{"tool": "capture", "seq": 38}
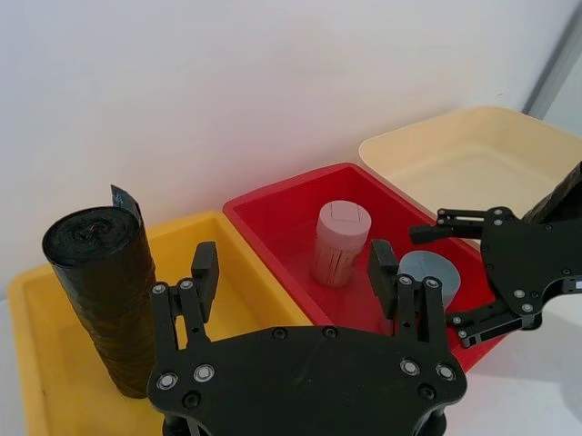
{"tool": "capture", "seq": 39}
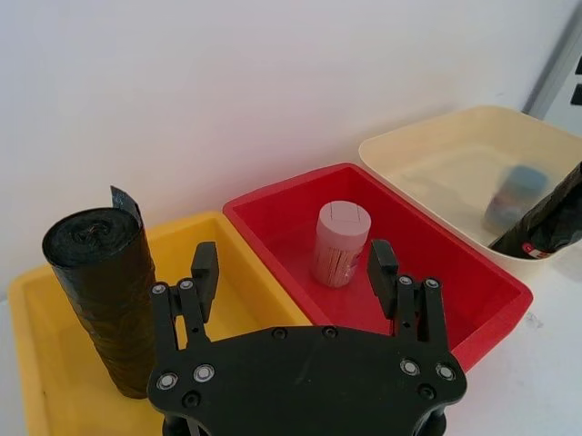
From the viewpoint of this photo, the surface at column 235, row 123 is 39.4 cm away.
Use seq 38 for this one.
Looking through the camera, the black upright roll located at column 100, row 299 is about 18.7 cm away.
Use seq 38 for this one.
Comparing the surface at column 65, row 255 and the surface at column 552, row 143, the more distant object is the surface at column 552, row 143.
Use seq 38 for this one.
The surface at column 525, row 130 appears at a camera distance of 59.5 cm.
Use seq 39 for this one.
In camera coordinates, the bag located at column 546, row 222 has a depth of 34.1 cm.
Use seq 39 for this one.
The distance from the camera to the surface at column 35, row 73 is 26.7 cm.
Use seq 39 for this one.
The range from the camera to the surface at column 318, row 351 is 10.7 cm.
